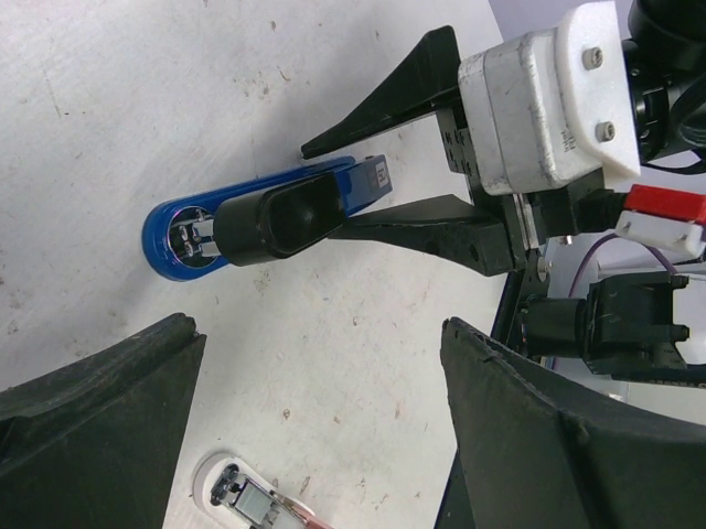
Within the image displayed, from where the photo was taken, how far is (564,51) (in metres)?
0.153

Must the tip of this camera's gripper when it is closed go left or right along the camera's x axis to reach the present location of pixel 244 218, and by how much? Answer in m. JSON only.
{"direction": "left", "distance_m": 0.031}

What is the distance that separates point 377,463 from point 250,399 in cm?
12.4

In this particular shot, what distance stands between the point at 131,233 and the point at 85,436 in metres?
0.137

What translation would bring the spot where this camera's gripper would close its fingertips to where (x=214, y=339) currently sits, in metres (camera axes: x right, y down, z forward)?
(-0.056, 0.018, 0.081)

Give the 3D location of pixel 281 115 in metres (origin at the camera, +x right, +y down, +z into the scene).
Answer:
(-0.041, -0.086, 0.274)

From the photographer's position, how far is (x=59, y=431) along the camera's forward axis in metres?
0.073

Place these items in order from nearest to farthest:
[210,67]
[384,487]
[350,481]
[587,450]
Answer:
[587,450], [210,67], [350,481], [384,487]

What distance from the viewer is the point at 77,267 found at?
183mm

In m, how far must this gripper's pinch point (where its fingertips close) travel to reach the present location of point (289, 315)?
0.124

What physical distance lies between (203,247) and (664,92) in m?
0.203

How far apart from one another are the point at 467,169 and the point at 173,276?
14.8cm

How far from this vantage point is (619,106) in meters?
0.153

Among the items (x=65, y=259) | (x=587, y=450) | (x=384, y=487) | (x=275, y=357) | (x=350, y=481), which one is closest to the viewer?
(x=587, y=450)

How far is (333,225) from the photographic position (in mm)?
217

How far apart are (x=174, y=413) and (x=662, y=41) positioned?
0.712 ft

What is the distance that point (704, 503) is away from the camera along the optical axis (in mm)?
47

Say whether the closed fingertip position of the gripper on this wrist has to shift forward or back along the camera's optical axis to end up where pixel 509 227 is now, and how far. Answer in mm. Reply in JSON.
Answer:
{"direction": "forward", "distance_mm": 51}

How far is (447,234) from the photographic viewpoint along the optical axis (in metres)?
0.220

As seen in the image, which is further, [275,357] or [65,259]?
[275,357]

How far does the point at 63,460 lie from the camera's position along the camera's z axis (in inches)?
2.92

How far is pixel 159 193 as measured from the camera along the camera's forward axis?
0.697ft

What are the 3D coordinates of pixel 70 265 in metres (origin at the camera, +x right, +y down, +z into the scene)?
(-0.111, 0.000, 0.181)

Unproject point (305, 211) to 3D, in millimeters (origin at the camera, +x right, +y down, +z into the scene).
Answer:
(-20, -22, 200)

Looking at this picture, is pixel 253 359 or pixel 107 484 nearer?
pixel 107 484

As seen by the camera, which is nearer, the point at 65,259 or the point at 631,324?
the point at 65,259

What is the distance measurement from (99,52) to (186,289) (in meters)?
0.107
